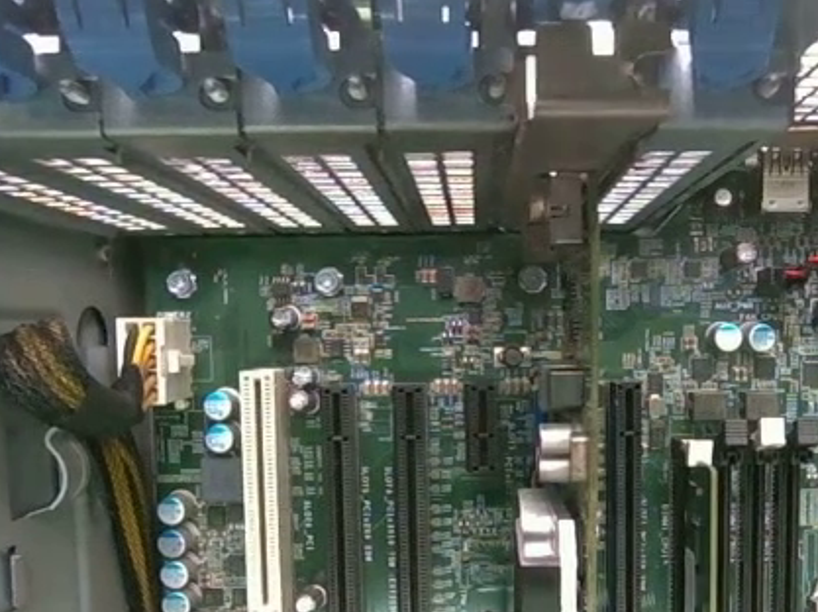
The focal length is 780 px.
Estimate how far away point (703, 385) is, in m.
0.227
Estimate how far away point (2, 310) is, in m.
0.165
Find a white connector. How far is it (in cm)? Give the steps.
Location: (173, 346)
Endpoints: (154, 316), (154, 405)
Apparent span = 405 − 316 = 89 px
Physical span ≈ 2.3 cm
Distance = focal length × physical span ÷ apparent span = 780 × 2.3 ÷ 89 = 20.2 cm
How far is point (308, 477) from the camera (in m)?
0.224
